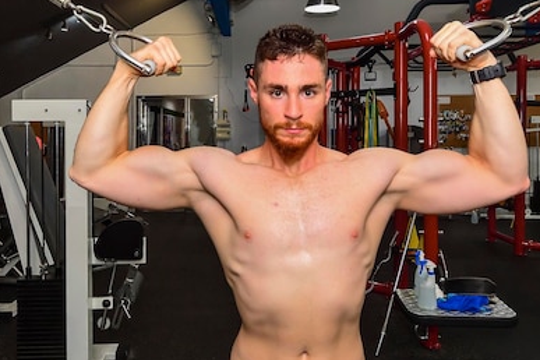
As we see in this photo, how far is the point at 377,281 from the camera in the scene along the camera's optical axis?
3841 mm

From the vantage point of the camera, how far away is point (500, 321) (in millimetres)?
2165

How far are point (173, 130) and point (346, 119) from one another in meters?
3.14

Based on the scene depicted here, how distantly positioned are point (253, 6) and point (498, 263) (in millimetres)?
4581

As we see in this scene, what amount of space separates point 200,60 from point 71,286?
18.0ft

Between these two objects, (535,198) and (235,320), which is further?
(535,198)

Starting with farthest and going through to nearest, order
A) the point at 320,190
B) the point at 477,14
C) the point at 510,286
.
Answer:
1. the point at 510,286
2. the point at 477,14
3. the point at 320,190

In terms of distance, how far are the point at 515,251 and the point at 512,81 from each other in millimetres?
3420

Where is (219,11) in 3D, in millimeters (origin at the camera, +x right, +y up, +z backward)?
(-564, 1870, -6039)

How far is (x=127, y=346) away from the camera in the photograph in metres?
2.57

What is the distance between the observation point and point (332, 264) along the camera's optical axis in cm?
102

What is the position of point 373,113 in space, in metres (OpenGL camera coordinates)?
(0.73, 0.47, -3.96)

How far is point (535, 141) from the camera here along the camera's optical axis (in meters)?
7.21

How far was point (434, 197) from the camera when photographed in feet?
3.49

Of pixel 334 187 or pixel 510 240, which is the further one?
pixel 510 240

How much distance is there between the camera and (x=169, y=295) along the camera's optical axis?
350 cm

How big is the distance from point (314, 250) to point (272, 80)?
323 millimetres

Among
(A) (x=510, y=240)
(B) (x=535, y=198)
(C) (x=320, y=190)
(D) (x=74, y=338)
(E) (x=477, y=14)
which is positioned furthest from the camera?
(B) (x=535, y=198)

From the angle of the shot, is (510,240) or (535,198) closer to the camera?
(510,240)

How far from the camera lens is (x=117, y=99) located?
3.27 feet

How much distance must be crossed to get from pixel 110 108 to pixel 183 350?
185 centimetres

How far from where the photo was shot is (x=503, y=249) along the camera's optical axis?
4978 millimetres

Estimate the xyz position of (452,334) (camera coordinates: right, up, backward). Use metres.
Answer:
(0.94, -0.80, -2.90)
